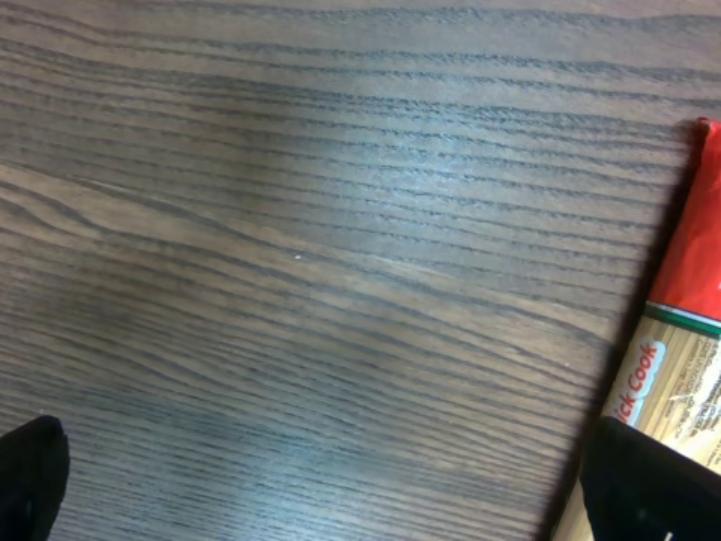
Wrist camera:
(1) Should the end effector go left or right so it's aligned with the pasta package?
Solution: right
